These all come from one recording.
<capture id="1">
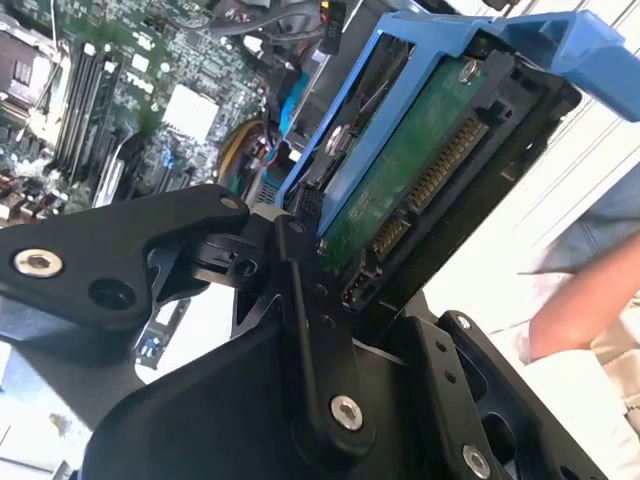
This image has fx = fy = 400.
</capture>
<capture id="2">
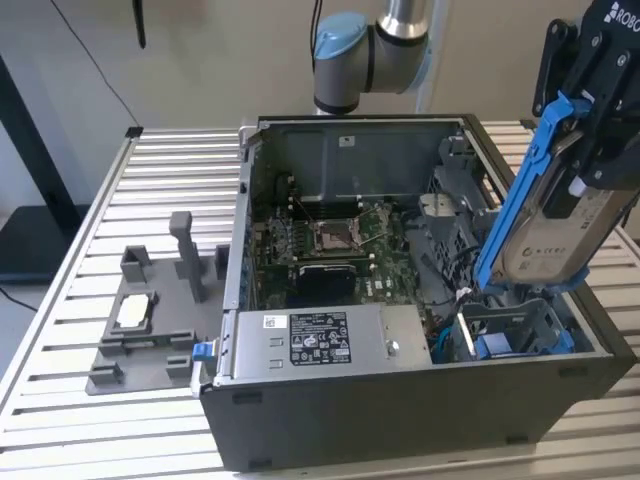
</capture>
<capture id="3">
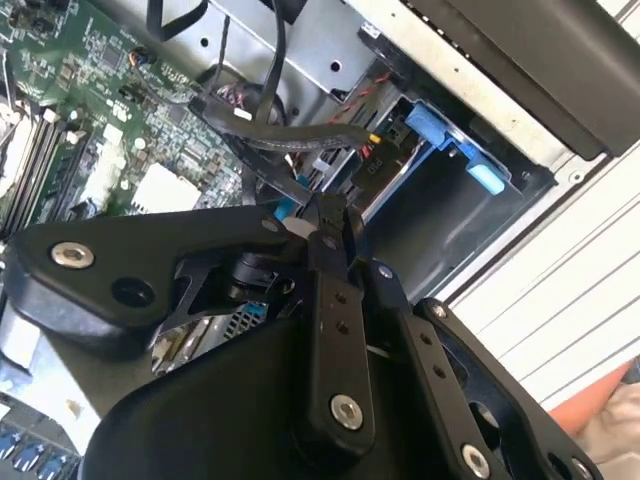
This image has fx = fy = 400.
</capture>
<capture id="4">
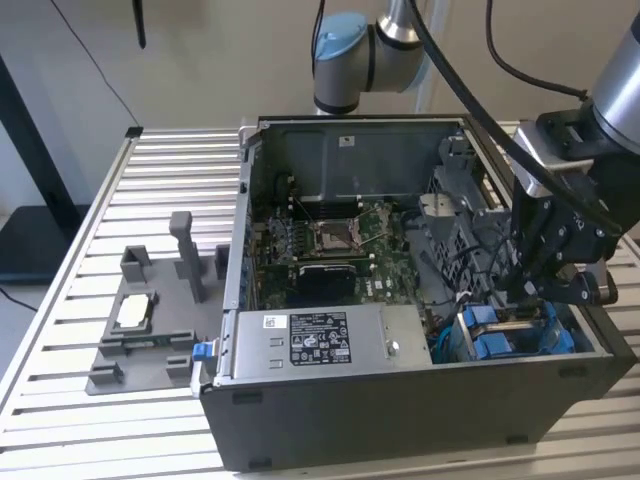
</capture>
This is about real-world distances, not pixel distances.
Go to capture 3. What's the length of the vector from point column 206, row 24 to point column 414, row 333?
0.277 metres
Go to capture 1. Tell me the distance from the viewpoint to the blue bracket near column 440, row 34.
0.110 metres
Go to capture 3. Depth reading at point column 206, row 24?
0.280 metres
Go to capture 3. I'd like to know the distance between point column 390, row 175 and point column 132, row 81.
0.225 metres
